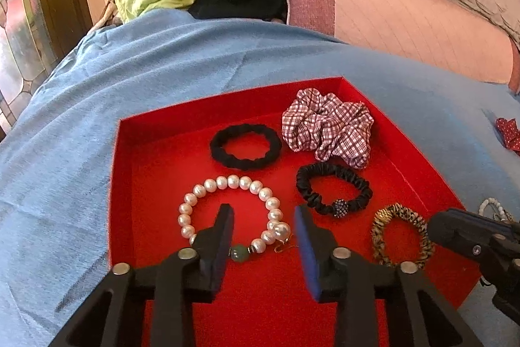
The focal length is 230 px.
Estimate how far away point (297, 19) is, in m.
0.458
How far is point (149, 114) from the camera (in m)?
0.182
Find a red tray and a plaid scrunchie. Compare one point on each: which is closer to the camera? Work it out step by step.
Red tray: pixel (263, 331), depth ≈ 10.2 cm
Plaid scrunchie: pixel (328, 126), depth ≈ 17.5 cm
Comparison: 10.2 < 17.5
Closer: red tray
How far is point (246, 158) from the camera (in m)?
0.191
